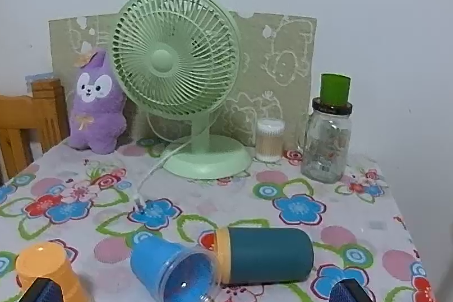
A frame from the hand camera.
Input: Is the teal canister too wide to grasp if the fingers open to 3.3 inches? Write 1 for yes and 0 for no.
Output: 0
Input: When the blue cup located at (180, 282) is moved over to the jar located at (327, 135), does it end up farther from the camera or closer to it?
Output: farther
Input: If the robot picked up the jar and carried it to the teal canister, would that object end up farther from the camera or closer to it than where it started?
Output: closer
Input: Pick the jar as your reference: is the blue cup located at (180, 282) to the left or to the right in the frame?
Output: left
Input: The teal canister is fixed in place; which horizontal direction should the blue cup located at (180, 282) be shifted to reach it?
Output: right
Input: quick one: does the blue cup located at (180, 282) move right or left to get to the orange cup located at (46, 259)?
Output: left
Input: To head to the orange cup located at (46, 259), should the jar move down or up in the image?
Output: down
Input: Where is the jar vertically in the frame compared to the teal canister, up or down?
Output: up
